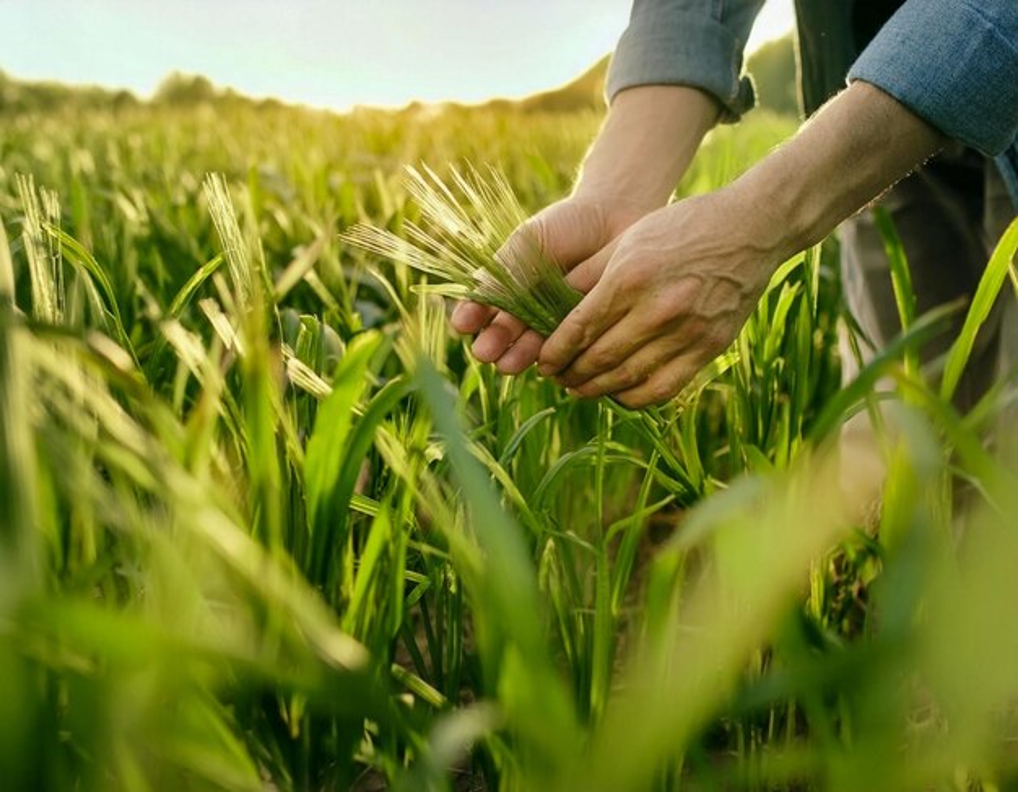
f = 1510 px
Distance of the green wheat ear near (475, 246) from the lens? A rough figure will do.
=> 1013 mm.
